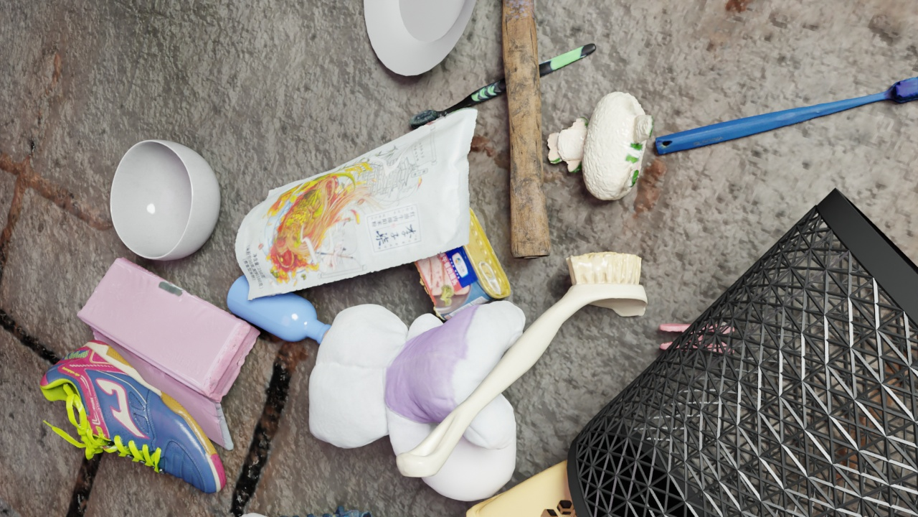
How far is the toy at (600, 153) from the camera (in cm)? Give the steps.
Edge pixels: (632, 95), (572, 172)
True size parallel to the image plane ≈ 8.0 cm
Size in pixels = √((632 − 572)² + (172 − 95)²) = 98 px
Focal length ≈ 660 px
Depth = focal length × true size / size in pixels = 660 × 8.0 / 98 = 53.9 cm
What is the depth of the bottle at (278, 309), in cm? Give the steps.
Edge pixels: (230, 287), (324, 334)
True size parallel to the image plane ≈ 11.1 cm
Size in pixels = √((324 − 230)² + (334 − 287)²) = 105 px
Depth = focal length × true size / size in pixels = 660 × 11.1 / 105 = 69.8 cm
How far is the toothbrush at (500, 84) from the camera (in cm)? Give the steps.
Edge pixels: (410, 124), (595, 47)
True size parallel to the image plane ≈ 18.3 cm
Size in pixels = √((595 − 410)² + (124 − 47)²) = 200 px
Depth = focal length × true size / size in pixels = 660 × 18.3 / 200 = 60.4 cm
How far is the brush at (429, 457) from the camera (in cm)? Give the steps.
Edge pixels: (397, 456), (640, 270)
True size parallel to the image plane ≈ 22.1 cm
Size in pixels = √((640 − 397)² + (456 − 270)²) = 306 px
Depth = focal length × true size / size in pixels = 660 × 22.1 / 306 = 47.7 cm
